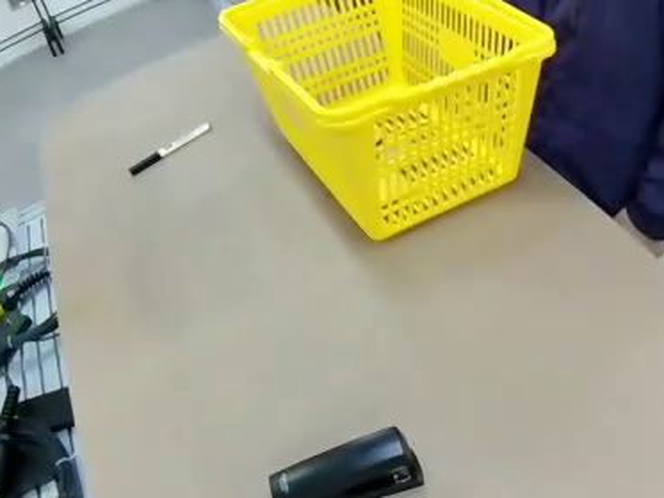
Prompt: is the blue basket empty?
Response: basket's yellow, not blue; no contents visible

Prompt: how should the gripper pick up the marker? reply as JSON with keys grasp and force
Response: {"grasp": "pinch across the middle of the barrel, jaws perpendicular to its length", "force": "light"}

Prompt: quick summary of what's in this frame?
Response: A beige table with a yellow plastic basket, a marker with a black cap and a black stapler on it, with cables off to the left and dark blue fabric at the upper right.

Prompt: Distance from the black stapler seen at (348,479) to the basket seen at (385,64)? A rough figure will do. Tell me briefly.
Response: The distance is about 62 cm.

Prompt: Give me the depth of the surface at (349,459). A rough figure will do. Tell me briefly.
Response: Depth: 46 cm.

Prompt: How far is the surface at (47,338) from me, looking through this camera? A rough figure will do. Tell me briefly.
Response: I'd estimate 90 cm.

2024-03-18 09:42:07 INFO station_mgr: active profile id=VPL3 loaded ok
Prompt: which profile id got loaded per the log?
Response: VPL3

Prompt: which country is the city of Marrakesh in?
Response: Morocco

Prompt: Need the farther of the black stapler seen at (348,479) and the basket seen at (385,64) from the camera. Tell me briefly.
Response: Looks like the basket.

